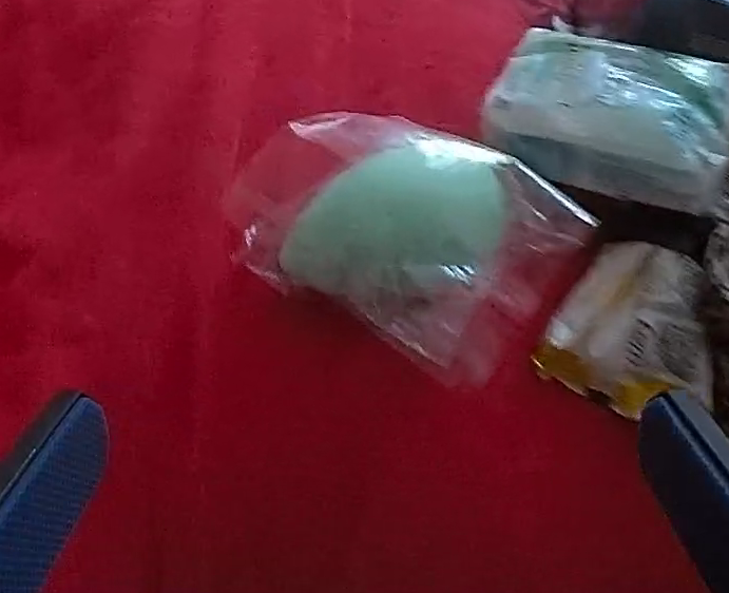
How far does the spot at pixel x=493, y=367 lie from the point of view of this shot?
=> 18.5 centimetres.
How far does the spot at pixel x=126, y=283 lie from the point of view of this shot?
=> 17.0 centimetres.
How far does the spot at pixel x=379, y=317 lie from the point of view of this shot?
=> 15.9 centimetres.
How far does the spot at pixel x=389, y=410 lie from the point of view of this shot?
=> 17.6 centimetres.
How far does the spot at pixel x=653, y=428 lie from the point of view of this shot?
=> 10.6 centimetres.
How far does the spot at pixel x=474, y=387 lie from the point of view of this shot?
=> 18.2 centimetres.
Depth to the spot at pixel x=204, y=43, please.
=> 19.5 centimetres.
